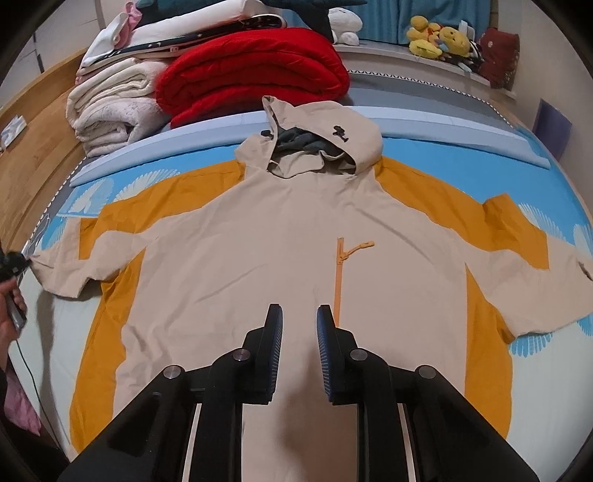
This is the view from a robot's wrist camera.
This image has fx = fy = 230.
- Distance of the point at (420, 247) from the lens in inches? Reply in plain English.
- I'd estimate 11.1 inches.
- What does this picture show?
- It shows a hooded jacket laid flat on a bed, seen from behind a pair of black gripper jaws, with folded bedding and soft toys in the background.
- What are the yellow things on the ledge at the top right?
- They are soft toys.
- how about the bed located at (463, 155), is it farther than 6 inches from the camera
- Yep
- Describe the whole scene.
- A beige and mustard hooded jacket is spread out on a bed with a blue and white cover, with black gripper jaws in front of it. Folded bedding, including a thick red blanket, is piled behind it, and soft toys sit on a ledge at the back. At the left edge, a hand holds a dark device near one sleeve.
- Where along the depth axis is the stacked red blanket located at (252, 74), counting from the camera in inches? Reply in plain English.
- Maybe 18.3 inches.
